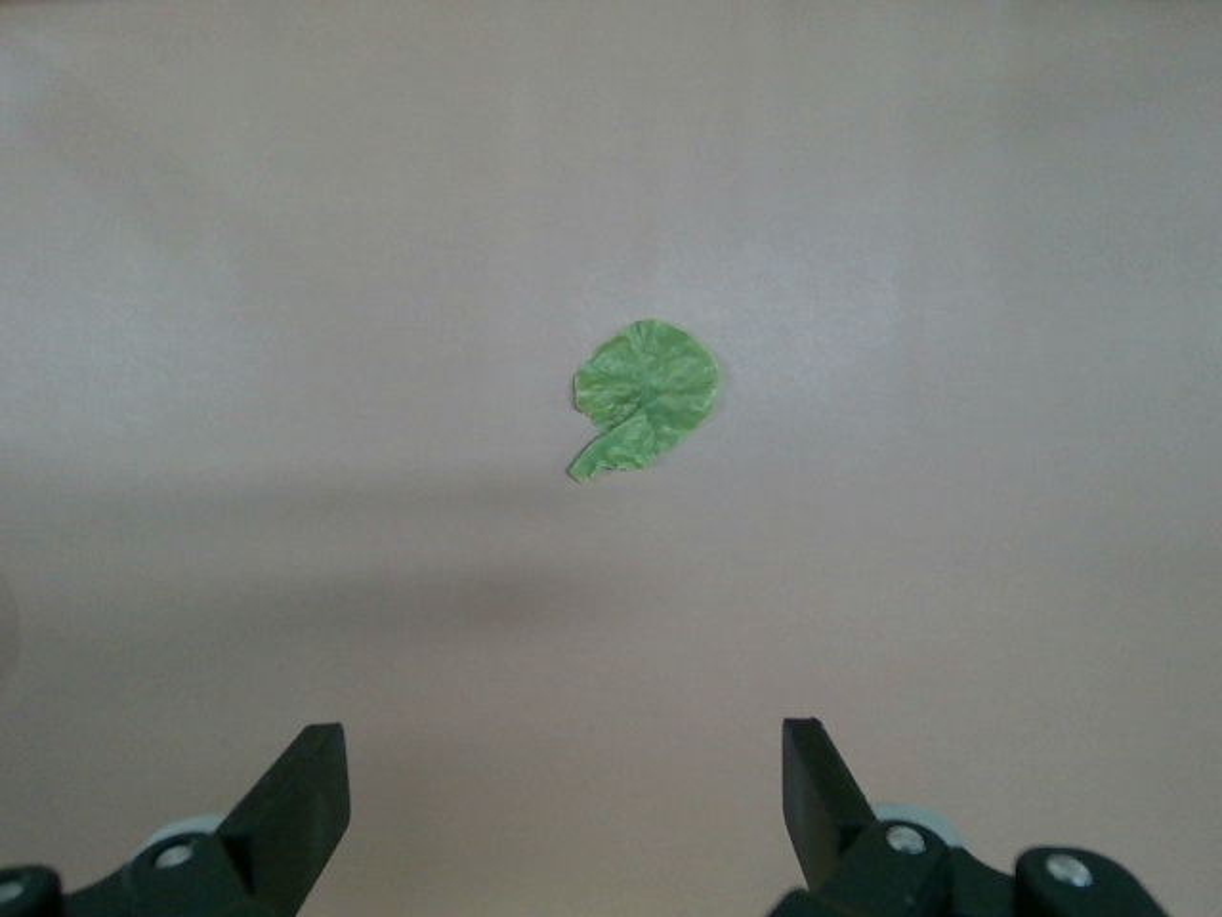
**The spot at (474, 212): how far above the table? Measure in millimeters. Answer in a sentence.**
It's 0 mm up.

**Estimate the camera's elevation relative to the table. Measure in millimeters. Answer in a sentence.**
The camera is at 616 mm.

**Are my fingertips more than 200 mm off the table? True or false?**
true

